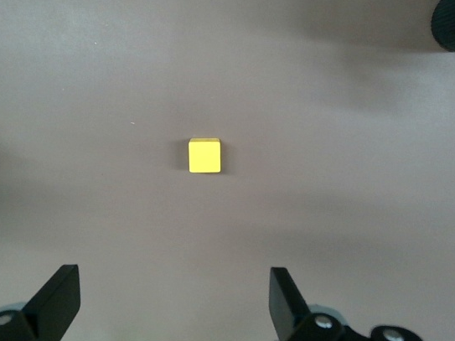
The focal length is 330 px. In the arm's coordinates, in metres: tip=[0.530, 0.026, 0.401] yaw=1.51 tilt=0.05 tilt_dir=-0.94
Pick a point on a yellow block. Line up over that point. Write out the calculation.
Yellow block: at (205, 149)
Spot straight below the gripper: (199, 160)
Offset right in the picture ≈ 0.010 m
Offset up in the picture ≈ 0.018 m
Picture right, in the arm's axes = (cos(yaw), sin(yaw)) = (cos(1.51), sin(1.51)) = (0.061, 0.998)
Picture up, in the arm's axes = (-sin(yaw), cos(yaw)) = (-0.998, 0.061)
Move = offset right × picture right + offset up × picture up = 0.010 × (0.061, 0.998) + 0.018 × (-0.998, 0.061) = (-0.017, 0.011) m
Target = tip + move = (0.530, 0.026) + (-0.017, 0.011) = (0.513, 0.037) m
Length of the move = √((-0.017)² + 0.011²) = 0.02025 m
Lined up before the move (within 0.02 m)? 0.02025 ≥ 0.02, so no
